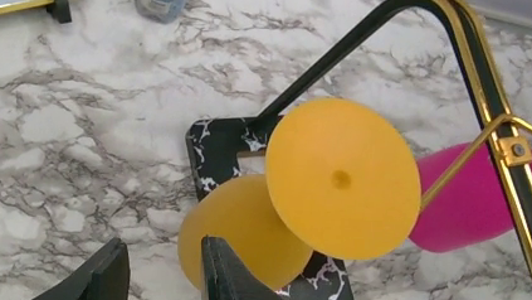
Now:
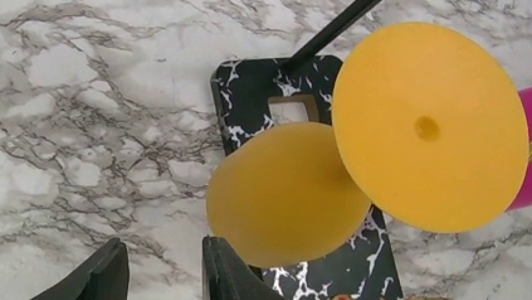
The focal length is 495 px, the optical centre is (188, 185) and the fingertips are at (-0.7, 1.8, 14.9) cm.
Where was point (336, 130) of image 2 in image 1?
[268, 182]
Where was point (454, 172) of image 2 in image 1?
[363, 214]
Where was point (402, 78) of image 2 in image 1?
[320, 141]
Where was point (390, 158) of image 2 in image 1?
[312, 203]
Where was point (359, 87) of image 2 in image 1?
[285, 148]
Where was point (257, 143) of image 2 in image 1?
[219, 192]
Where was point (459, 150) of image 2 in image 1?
[366, 197]
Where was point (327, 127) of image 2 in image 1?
[265, 180]
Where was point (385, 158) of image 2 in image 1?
[308, 203]
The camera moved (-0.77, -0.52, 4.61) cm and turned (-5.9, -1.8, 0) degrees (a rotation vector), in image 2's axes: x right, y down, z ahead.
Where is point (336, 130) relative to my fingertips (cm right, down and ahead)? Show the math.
Match in image 1: (268, 182)
Lens distortion: small
Without the rotation = (268, 182) rotated by (5.9, 1.8, 0) degrees = (285, 131)
Shift in x = 285 - 336 = -51 px
Pixels from centre = 285 - 188 = 97 px
Depth = (focal length * move right - pixels from centre * move ahead) / shift = (495 * (-0.77) - 97 * 4.61) / (-51) = (-381.15 - 447.17) / (-51) = -828.32 / (-51) = 16.2 cm
Right of the camera = (x - centre x) * depth / focal length = (336 - 188) * 16.2 / 495 = 4.8 cm
Down from the camera = (y - centre y) * depth / focal length = (130 - 185) * 16.2 / 495 = -1.8 cm
From the fingertips = (right, down, depth) - fingertips = (4.8, -1.8, 16.2) - (-0.7, 1.8, 14.9) = (5.5, -3.6, 1.3) cm
If I closed now, would that point be between the fingertips? no
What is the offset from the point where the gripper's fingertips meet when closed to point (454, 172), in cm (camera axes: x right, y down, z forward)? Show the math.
Match in image 1: (363, 214)
Lens distortion: small
Without the rotation = (363, 214) rotated by (5.9, 1.8, 0) degrees = (381, 163)
Shift in x = 381 - 454 = -73 px
Pixels from centre = 381 - 188 = 193 px
Depth = (focal length * move right - pixels from centre * move ahead) / shift = (495 * (-0.77) - 193 * 4.61) / (-73) = (-381.15 - 889.73) / (-73) = -1270.88 / (-73) = 17.4 cm
Right of the camera: about 9.5 cm
Down from the camera: about -0.5 cm
From the fingertips = (right, down, depth) - fingertips = (9.5, -0.5, 17.4) - (-0.7, 1.8, 14.9) = (10.2, -2.3, 2.5) cm
If I closed now, would that point be between the fingertips? no
